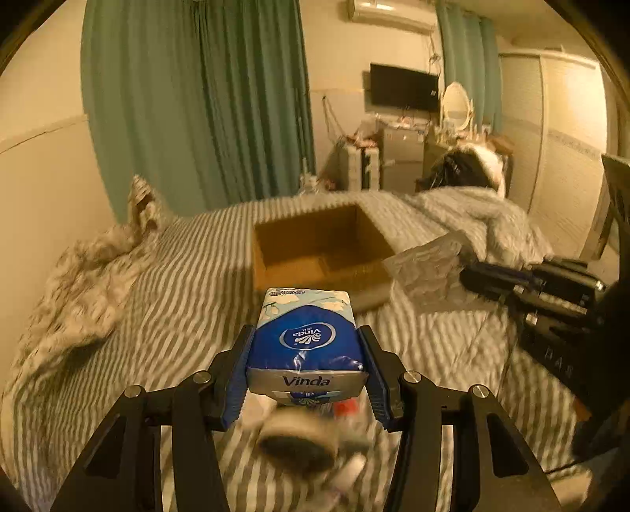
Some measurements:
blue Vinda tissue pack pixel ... (305, 343)
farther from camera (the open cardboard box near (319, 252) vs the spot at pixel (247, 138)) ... The spot at pixel (247, 138)
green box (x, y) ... Not in view
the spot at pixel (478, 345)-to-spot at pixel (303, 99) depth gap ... 150.1 centimetres
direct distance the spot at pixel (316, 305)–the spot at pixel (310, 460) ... 19.2 centimetres
